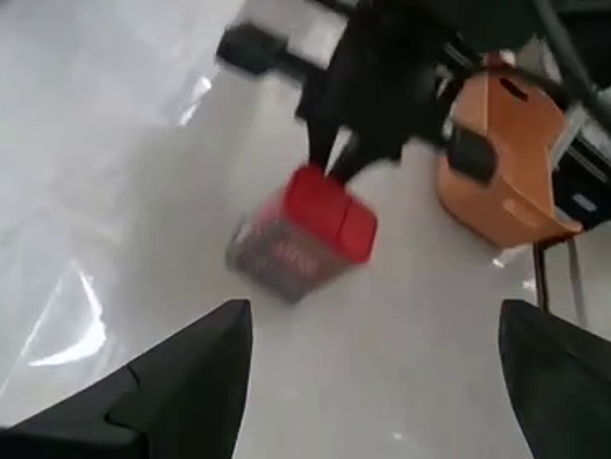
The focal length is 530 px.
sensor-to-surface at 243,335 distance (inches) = 3.8
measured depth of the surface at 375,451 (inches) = 14.3
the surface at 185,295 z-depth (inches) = 13.2
